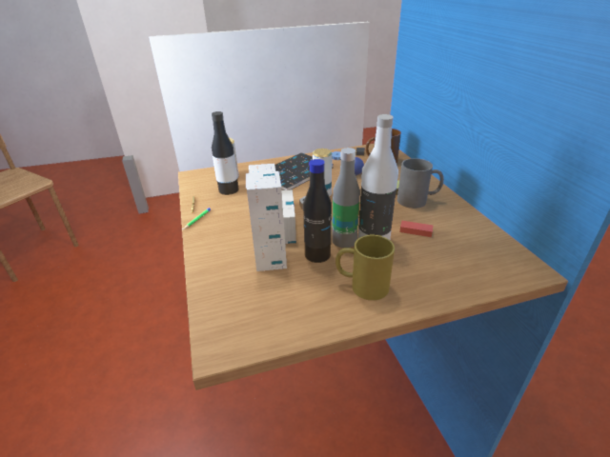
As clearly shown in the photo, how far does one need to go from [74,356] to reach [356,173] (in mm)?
1557

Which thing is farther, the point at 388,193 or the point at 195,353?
the point at 388,193

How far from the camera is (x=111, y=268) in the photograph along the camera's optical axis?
2314mm

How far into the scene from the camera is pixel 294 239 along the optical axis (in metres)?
0.92

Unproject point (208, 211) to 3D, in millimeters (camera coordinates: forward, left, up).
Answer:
(1054, 262, 45)

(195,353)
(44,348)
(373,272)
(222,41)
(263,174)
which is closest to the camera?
(195,353)

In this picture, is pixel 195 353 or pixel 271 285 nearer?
pixel 195 353

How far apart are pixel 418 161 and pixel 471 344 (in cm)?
57.8

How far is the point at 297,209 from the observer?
1.06 metres

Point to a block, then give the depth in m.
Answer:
(416, 228), 0.939 m

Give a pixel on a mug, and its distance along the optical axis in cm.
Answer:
(370, 268), 72.5 cm

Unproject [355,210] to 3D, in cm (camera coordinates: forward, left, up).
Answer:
(86.1, -11.3, 3.9)

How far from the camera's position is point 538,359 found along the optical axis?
93.5 centimetres

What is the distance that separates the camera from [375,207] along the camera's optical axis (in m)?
0.84

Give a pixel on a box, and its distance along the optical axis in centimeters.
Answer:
[267,220], 77.8 centimeters

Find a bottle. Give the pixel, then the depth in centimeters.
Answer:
[346, 202], 84.0 centimeters

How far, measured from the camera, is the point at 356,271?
0.75m

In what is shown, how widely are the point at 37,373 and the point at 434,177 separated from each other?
1.85 meters

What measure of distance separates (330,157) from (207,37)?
67.7 centimetres

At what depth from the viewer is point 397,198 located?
107.5 centimetres

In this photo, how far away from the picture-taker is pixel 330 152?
1.04m
